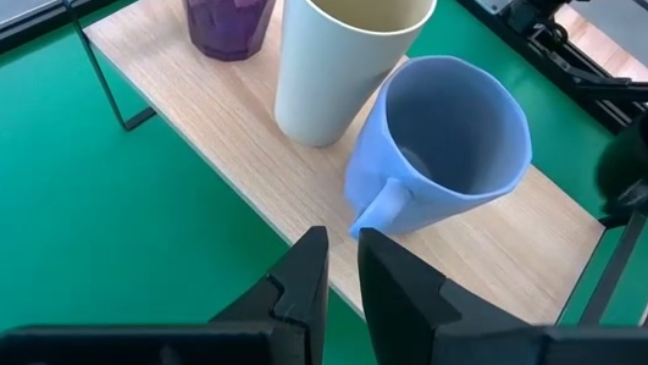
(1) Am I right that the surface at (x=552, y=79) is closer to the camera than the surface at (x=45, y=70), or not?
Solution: no
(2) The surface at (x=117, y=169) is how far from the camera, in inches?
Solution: 15.9
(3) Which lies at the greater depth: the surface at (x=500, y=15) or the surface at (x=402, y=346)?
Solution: surface at (x=500, y=15)
